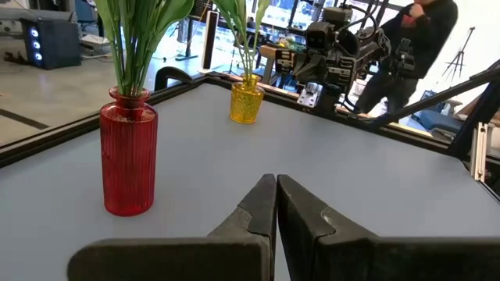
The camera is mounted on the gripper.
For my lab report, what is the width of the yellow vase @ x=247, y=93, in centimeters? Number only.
6.4
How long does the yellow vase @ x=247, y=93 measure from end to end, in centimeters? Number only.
10.2
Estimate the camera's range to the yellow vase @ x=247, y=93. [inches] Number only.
21.0
